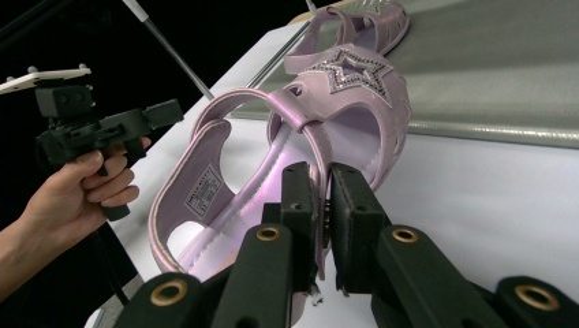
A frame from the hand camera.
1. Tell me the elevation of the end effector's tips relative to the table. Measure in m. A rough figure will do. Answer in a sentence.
The fingertips are 0.09 meters off the table.
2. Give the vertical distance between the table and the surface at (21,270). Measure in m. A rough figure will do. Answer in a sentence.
Relative to the table, the height of the surface at (21,270) is 0.07 meters.
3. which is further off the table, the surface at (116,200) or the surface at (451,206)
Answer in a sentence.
Of the surface at (116,200) and the surface at (451,206), the surface at (116,200) is higher.
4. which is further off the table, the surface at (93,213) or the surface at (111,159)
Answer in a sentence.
The one that's higher is the surface at (111,159).
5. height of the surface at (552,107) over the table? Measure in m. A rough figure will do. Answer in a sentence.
Measured up from the table, the surface at (552,107) is at 0.00 meters.
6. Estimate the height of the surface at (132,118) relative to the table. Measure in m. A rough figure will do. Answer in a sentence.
Relative to the table, the height of the surface at (132,118) is 0.12 meters.
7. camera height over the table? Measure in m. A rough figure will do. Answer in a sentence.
The camera is 0.17 meters above the table.
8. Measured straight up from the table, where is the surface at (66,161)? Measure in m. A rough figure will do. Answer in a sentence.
The surface at (66,161) is 0.12 meters above the table.
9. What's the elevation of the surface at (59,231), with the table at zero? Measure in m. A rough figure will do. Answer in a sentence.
Relative to the table, the height of the surface at (59,231) is 0.07 meters.
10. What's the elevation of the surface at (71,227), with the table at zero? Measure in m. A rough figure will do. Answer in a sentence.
Measured up from the table, the surface at (71,227) is at 0.06 meters.
